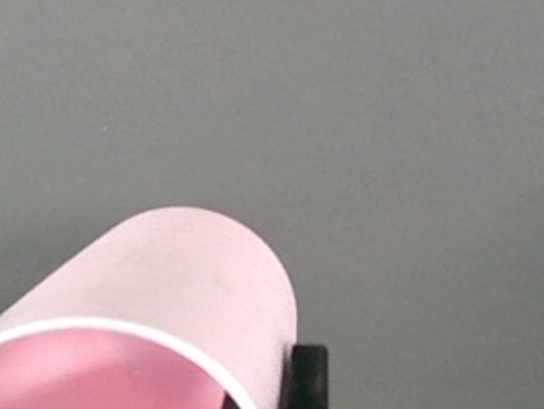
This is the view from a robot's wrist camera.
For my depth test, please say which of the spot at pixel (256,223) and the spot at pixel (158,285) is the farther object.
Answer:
the spot at pixel (256,223)
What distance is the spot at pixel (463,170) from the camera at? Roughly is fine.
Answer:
approximately 47 cm
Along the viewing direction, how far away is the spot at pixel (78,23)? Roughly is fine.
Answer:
approximately 47 cm
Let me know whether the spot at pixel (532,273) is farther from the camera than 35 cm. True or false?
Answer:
true
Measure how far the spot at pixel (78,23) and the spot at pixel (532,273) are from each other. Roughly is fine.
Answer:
approximately 31 cm
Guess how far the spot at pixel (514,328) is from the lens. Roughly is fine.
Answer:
approximately 48 cm
